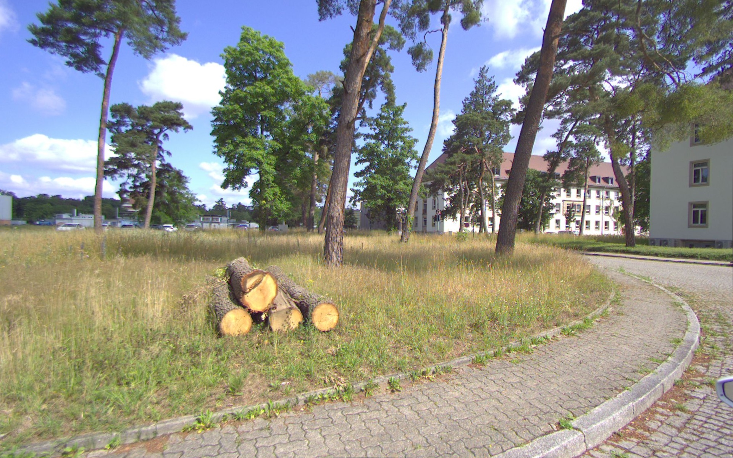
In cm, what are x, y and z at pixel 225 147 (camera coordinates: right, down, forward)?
(-1234, -690, 3217)

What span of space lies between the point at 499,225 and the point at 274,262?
8077 millimetres

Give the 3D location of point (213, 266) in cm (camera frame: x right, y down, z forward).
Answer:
(-296, 64, 713)

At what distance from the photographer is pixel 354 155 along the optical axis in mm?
38531

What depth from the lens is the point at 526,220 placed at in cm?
6634

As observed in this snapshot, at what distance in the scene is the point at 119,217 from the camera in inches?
2506

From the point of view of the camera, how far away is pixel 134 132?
36.4 m

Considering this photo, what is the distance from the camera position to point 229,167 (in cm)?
3328

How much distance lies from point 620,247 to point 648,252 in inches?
93.4

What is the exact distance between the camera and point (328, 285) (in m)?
5.91

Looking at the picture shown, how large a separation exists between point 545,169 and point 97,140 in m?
37.5

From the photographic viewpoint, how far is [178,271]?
6.12 meters

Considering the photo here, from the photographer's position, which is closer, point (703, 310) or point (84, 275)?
point (84, 275)

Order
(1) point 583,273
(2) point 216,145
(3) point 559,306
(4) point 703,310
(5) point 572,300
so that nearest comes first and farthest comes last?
1. (3) point 559,306
2. (5) point 572,300
3. (4) point 703,310
4. (1) point 583,273
5. (2) point 216,145

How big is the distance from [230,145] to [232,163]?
379cm

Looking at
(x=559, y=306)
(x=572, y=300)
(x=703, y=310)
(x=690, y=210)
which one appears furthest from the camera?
(x=690, y=210)

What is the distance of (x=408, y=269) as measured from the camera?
335 inches

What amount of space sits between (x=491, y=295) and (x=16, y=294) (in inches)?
234

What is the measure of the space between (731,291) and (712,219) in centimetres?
3002

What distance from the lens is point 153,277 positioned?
5.04 meters

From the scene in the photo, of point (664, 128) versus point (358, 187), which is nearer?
point (664, 128)

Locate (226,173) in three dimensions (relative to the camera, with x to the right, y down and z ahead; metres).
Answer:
(-12.35, -4.83, 32.59)

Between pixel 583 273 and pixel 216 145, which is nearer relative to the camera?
pixel 583 273
